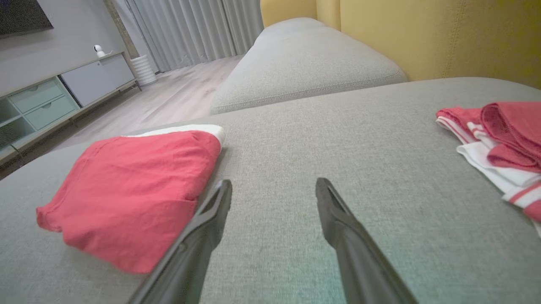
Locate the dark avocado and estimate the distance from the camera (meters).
I don't see any dark avocado in this image.

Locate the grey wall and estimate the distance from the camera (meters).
x=64, y=42, 2.0 m

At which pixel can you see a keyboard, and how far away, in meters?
I can't tell, because I don't see any keyboard.

